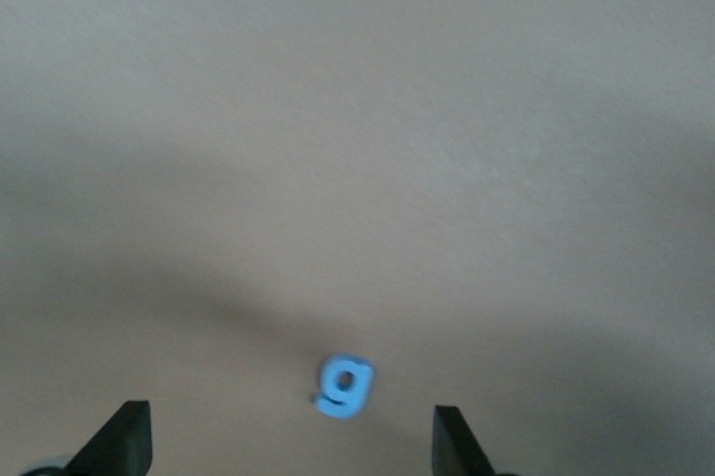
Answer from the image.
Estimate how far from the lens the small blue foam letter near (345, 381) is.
Somewhere near 10.1 in.
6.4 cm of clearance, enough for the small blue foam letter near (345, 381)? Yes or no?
yes
